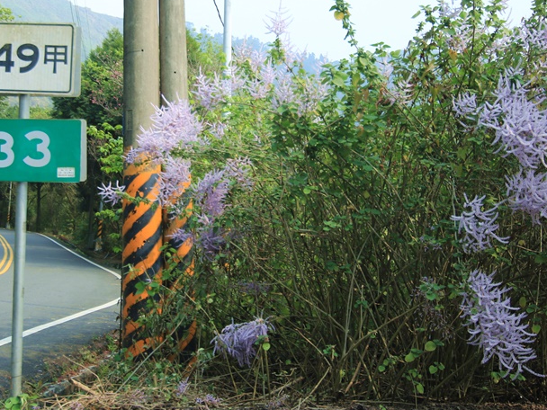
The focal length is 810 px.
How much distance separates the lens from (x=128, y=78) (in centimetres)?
613

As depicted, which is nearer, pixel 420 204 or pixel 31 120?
pixel 420 204

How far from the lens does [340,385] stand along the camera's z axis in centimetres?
456

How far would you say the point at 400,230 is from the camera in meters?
4.47

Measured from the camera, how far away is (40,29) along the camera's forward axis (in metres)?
5.45

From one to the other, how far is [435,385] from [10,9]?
20.1 meters

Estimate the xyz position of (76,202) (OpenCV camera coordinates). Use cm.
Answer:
(-1291, -14, 5250)

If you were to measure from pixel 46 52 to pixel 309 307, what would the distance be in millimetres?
2517

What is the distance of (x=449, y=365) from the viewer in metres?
4.61

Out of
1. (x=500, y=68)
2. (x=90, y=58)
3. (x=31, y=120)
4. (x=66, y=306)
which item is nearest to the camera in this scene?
(x=500, y=68)

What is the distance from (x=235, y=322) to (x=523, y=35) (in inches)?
94.8

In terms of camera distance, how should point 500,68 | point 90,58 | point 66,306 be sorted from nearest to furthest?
point 500,68, point 66,306, point 90,58

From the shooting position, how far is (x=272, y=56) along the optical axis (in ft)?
16.9

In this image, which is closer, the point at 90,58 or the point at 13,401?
the point at 13,401

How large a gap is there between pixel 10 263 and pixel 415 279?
863 inches

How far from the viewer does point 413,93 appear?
4.44m

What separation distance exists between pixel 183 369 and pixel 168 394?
26.1 inches

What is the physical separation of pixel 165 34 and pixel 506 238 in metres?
3.44

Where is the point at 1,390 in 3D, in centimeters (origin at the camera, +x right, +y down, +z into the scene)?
(-238, 163, 698)

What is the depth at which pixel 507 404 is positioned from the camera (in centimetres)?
462

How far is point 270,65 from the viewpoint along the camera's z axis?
5.05m

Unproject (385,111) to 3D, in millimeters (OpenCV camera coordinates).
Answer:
(607, -508, 4459)
